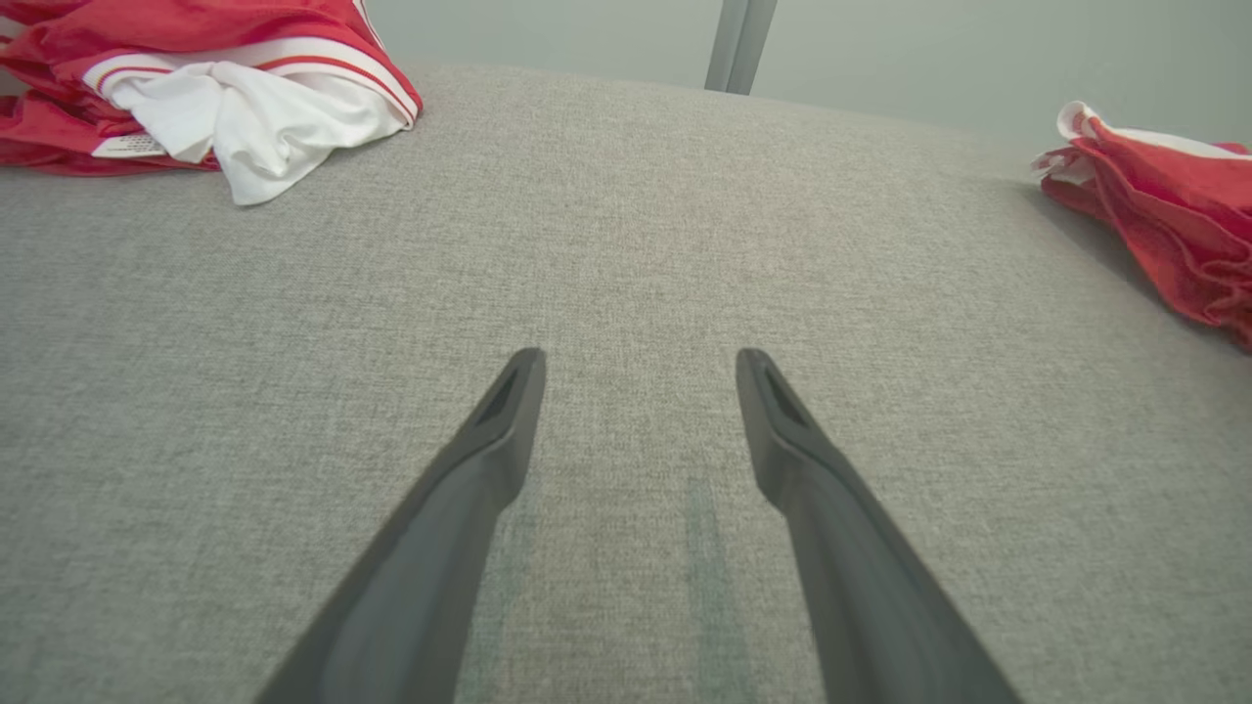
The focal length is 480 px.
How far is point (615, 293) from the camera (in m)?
0.177
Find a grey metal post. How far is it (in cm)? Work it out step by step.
Location: (740, 44)
Endpoints: (715, 38), (762, 49)
Apparent span = sqrt((762 - 715)**2 + (49 - 38)**2) = 48 px
Real span ~ 6.7 cm
Distance from the camera = focal length * real span / apparent span = 480 * 6.7 / 48 = 67.0 cm
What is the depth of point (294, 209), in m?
0.187
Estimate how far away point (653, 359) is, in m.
0.159
